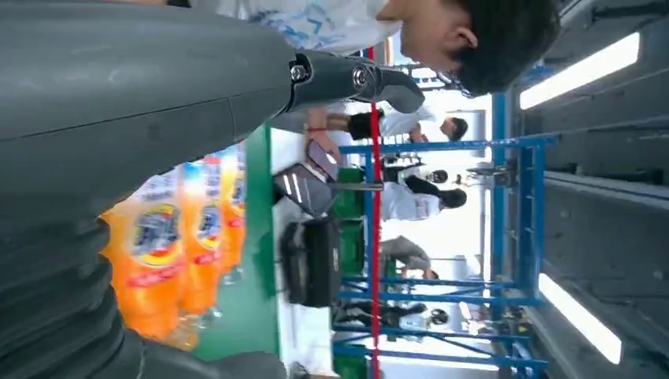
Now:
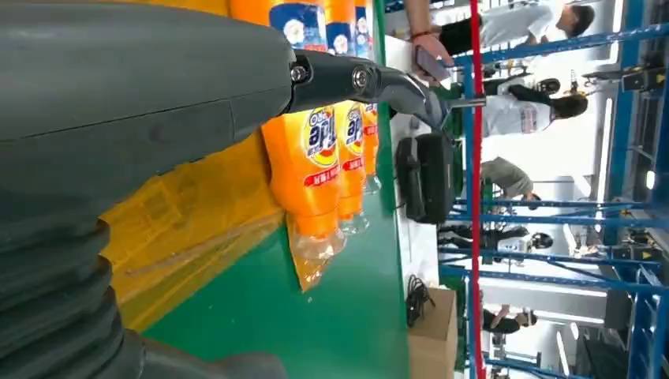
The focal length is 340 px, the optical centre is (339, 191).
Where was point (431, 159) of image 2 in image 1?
[317, 244]
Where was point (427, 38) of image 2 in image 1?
[320, 133]
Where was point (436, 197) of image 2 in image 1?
[320, 281]
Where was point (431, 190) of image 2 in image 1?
[315, 274]
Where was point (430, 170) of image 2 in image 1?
[314, 255]
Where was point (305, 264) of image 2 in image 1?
hidden
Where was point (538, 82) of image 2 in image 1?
[431, 172]
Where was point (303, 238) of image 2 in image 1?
hidden
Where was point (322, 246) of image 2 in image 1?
hidden
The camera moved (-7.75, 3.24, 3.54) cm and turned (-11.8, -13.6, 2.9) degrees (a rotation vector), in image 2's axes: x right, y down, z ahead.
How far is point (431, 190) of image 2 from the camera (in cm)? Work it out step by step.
In image 1: (315, 274)
Lens distortion: small
With the camera's turn undone = (315, 274) rotated by (11.8, 13.6, -2.9) degrees = (398, 202)
Disparity in x = 398 - 431 = -33 px
Pixels from centre = 398 - 339 = 59 px
Depth = (focal length * move right - pixels from centre * move ahead) / disparity = (340 * (-7.75) - 59 * 3.54) / (-33) = (-2635 - 208.86) / (-33) = -2843.86 / (-33) = 86.2 cm
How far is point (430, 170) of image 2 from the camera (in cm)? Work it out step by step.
In image 1: (314, 255)
Lens distortion: small
With the camera's turn undone = (314, 255) rotated by (11.8, 13.6, -2.9) degrees = (397, 183)
Disparity in x = 397 - 430 = -33 px
Pixels from centre = 397 - 339 = 58 px
Depth = (focal length * move right - pixels from centre * move ahead) / disparity = (340 * (-7.75) - 58 * 3.54) / (-33) = (-2635 - 205.32) / (-33) = -2840.32 / (-33) = 86.1 cm
